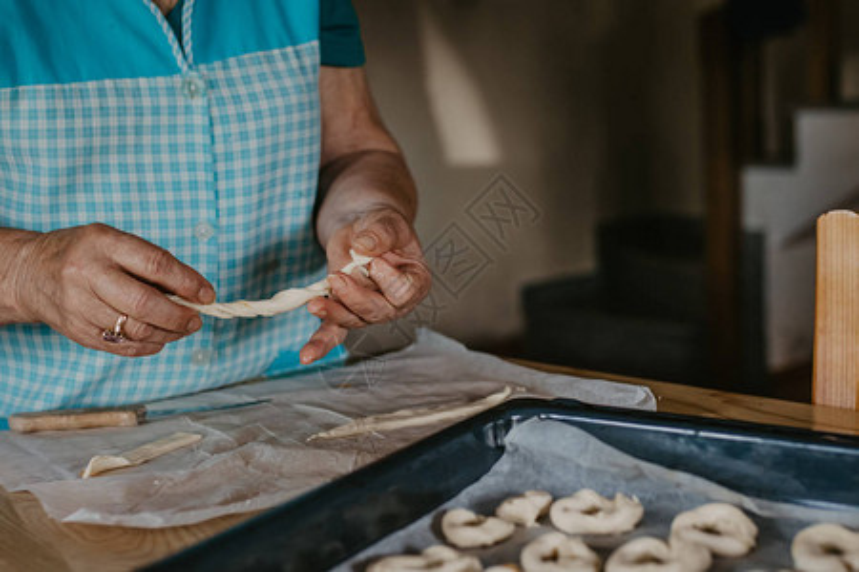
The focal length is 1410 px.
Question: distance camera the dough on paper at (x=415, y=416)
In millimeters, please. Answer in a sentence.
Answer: Seen from the camera, the dough on paper at (x=415, y=416) lies at a depth of 1167 mm.

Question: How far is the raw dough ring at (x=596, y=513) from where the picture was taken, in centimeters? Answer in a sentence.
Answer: The raw dough ring at (x=596, y=513) has a depth from the camera of 96.2 cm.

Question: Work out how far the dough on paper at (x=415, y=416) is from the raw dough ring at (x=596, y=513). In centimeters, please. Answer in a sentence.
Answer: Measured point to point, the dough on paper at (x=415, y=416) and the raw dough ring at (x=596, y=513) are 24.5 cm apart.

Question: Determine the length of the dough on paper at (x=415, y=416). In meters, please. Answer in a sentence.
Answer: The maximum extent of the dough on paper at (x=415, y=416) is roughly 0.177 m.

